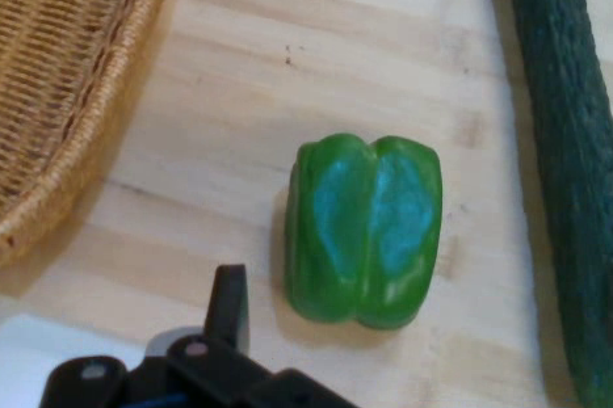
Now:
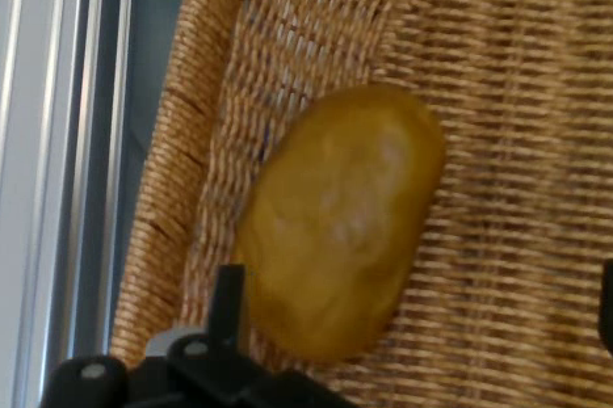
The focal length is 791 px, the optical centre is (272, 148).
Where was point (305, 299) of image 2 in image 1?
out of view
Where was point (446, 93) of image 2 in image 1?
out of view
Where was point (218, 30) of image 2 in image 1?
out of view
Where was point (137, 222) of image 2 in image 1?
out of view
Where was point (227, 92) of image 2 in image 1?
out of view
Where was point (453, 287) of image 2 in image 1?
out of view
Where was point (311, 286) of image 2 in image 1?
out of view
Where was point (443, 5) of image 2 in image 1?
out of view
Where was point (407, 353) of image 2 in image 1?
out of view
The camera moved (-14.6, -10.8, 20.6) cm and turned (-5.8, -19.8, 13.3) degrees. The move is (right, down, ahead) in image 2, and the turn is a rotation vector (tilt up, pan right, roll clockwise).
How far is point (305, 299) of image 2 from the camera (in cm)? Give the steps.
In image 1: out of view, so can't triangulate
Depth by eye ≈ 24.1 cm
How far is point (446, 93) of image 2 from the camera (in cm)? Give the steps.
In image 1: out of view, so can't triangulate
Depth by eye ≈ 29.2 cm
